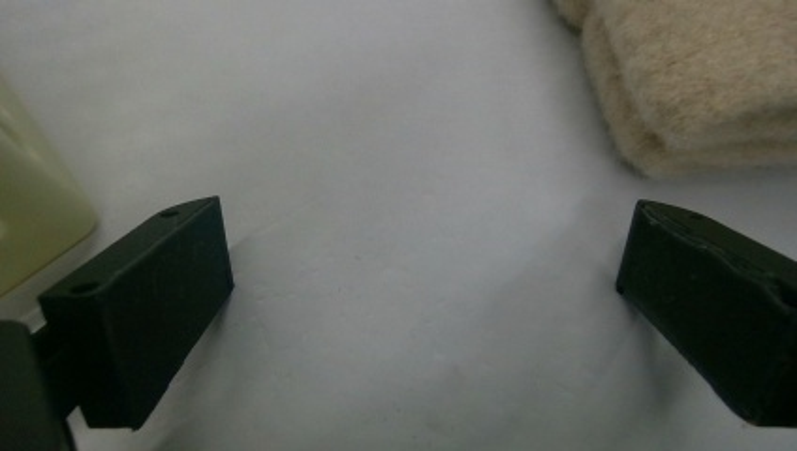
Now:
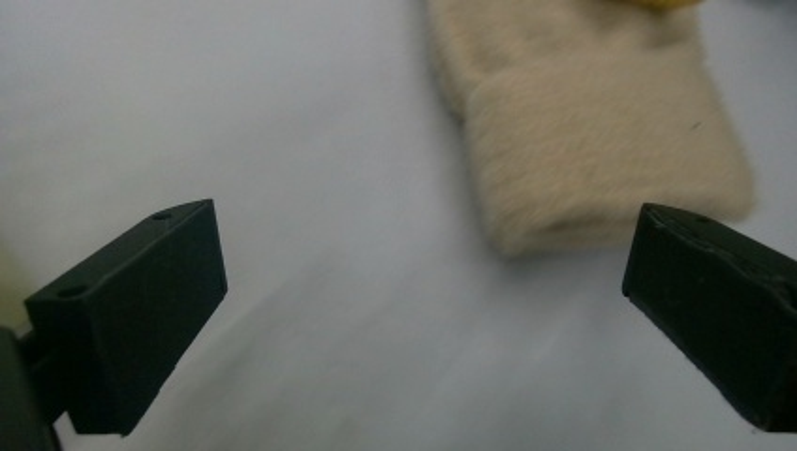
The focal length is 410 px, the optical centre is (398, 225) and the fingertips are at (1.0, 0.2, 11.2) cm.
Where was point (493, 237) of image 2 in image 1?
[638, 146]
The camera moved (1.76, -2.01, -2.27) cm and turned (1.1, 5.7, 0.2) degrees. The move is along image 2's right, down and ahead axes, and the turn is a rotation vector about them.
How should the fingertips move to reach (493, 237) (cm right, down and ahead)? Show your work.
Match in image 1: (638, 146)
Lens distortion: small
Corrected for the turn = (638, 146) rotated by (-1.1, -5.7, -0.2) degrees = (585, 157)
Parallax in x = 585 − 493 = 92 px
Pixels from centre = 585 − 398 = 187 px
Depth = (focal length × move right − pixels from centre × move ahead) ÷ parallax = (410 × 1.76 − 187 × (-2.27)) ÷ 92 = (721.6 − (-424.49)) ÷ 92 = 1146.09 ÷ 92 = 12.5 cm
Right of the camera = (x − centre x) × depth ÷ focal length = (493 − 398) × 12.5 ÷ 410 = 2.9 cm
Down from the camera = (y − centre y) × depth ÷ focal length = (237 − 225) × 12.5 ÷ 410 = 0.4 cm
Offset = (right, down, depth) − fingertips = (2.9, 0.4, 12.5) − (1.0, 0.2, 11.2) = (1.9, 0.2, 1.3) cm
Between the fingers? maybe
